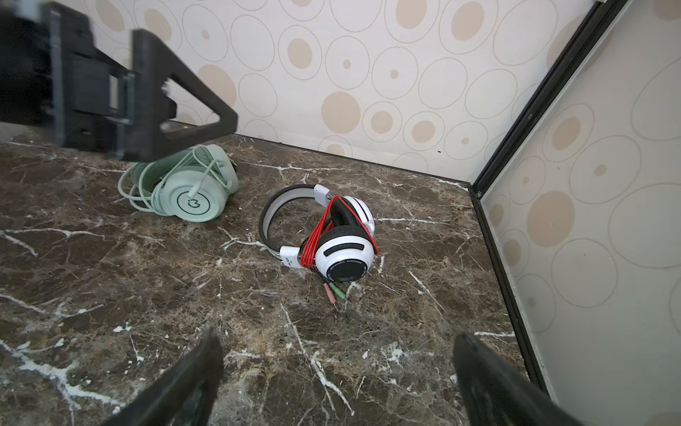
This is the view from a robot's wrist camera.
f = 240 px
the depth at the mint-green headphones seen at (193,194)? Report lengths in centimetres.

40.7cm

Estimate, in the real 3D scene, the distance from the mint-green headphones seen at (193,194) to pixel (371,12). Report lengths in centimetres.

47.2cm

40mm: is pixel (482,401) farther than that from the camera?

yep

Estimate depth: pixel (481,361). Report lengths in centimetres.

7.7cm

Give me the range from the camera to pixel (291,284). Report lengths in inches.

16.0in

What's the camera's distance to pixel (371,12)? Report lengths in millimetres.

481mm

